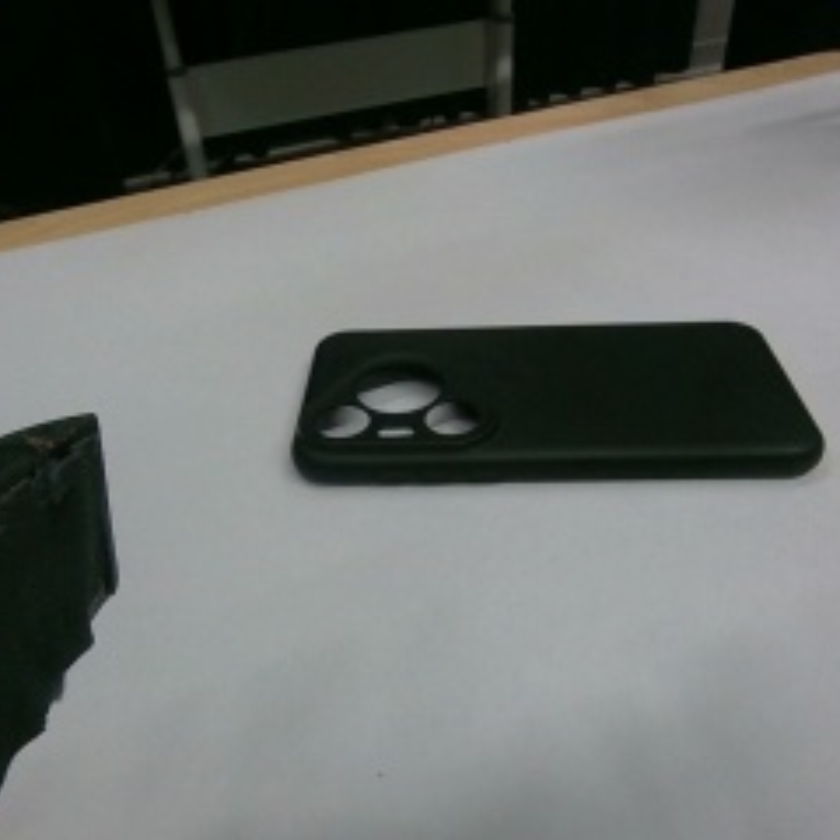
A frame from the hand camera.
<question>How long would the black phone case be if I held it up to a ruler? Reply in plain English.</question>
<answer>16.1 cm.</answer>
